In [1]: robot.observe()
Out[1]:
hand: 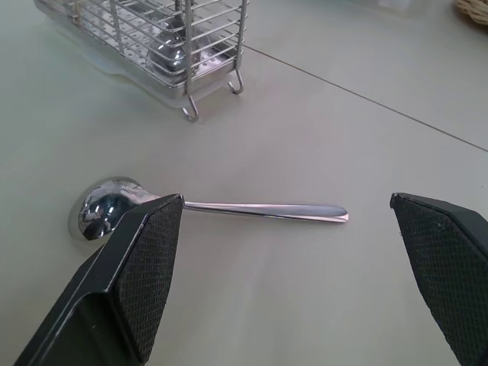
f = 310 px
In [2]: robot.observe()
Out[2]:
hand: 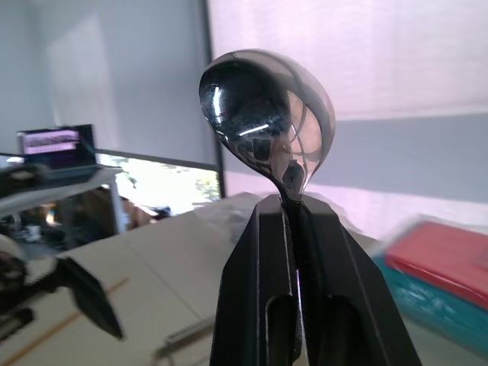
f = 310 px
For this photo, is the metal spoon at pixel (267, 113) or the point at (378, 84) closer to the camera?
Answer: metal spoon at pixel (267, 113)
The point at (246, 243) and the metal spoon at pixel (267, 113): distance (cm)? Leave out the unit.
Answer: 4.1
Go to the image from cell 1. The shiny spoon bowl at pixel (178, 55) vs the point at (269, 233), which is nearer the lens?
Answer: point at (269, 233)
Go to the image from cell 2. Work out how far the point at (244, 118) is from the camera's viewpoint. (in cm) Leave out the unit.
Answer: 9.5
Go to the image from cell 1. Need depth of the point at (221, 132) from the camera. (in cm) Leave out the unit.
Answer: 23.6
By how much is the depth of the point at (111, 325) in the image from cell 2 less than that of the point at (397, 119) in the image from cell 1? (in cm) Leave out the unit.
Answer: 7.4
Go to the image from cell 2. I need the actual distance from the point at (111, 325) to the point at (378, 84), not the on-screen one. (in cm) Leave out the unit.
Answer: 73.5
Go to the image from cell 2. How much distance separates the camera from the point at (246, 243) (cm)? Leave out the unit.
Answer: 7.4
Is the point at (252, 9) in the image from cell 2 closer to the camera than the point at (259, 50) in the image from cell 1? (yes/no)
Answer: no
